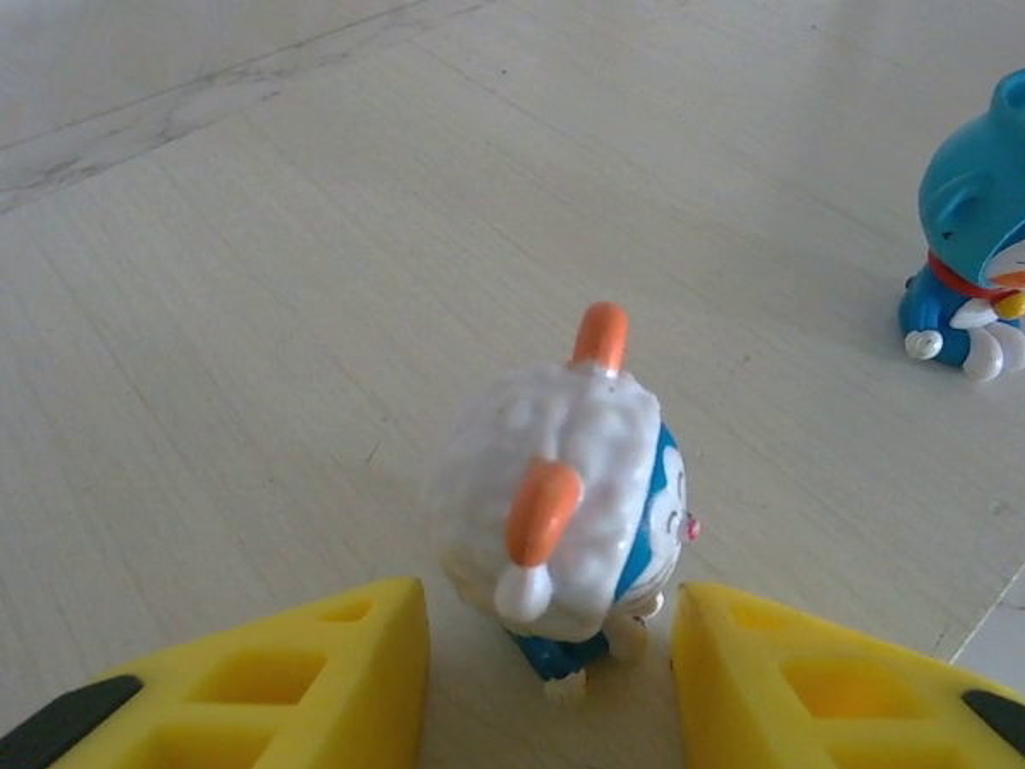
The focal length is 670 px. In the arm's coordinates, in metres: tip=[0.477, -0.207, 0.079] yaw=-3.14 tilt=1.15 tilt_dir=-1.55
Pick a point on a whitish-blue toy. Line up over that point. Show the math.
Whitish-blue toy: at (556, 514)
Going straight down, the gripper lands at: (552, 617)
Gap right in the image ≈ 0.001 m
Gap up in the image ≈ -0.001 m
Image right, in the arm's axes = (cos(yaw), sin(yaw)) = (cos(-3.14), sin(-3.14)) = (-1.000, -0.002)
Image up, in the arm's axes = (-sin(yaw), cos(yaw)) = (0.002, -1.000)
Move = gap right × image right + gap up × image up = 0.001 × (-1.000, -0.002) + (-0.001) × (0.002, -1.000) = (-0.001, 0.001) m
Goal = tip + move = (0.477, -0.207) + (-0.001, 0.001) = (0.476, -0.206) m
Length of the move = √((-0.001)² + 0.001²) = 0.001 m
Lined up before the move (within 0.02 m)? 0.001 < 0.02, so yes
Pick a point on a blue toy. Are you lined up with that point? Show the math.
Blue toy: at (1001, 223)
Going straight down, the gripper lands at: (552, 617)
Gap right in the image ≈ 0.065 m
Gap up in the image ≈ 0.047 m
Image right, in the arm's axes = (cos(yaw), sin(yaw)) = (cos(-3.14), sin(-3.14)) = (-1.000, -0.002)
Image up, in the arm's axes = (-sin(yaw), cos(yaw)) = (0.002, -1.000)
Move = gap right × image right + gap up × image up = 0.065 × (-1.000, -0.002) + 0.047 × (0.002, -1.000) = (-0.065, -0.047) m
Goal = tip + move = (0.477, -0.207) + (-0.065, -0.047) = (0.412, -0.254) m
Length of the move = √((-0.065)² + (-0.047)²) = 0.080 m
Lined up (within 0.02 m)? 0.080 ≥ 0.02, so no
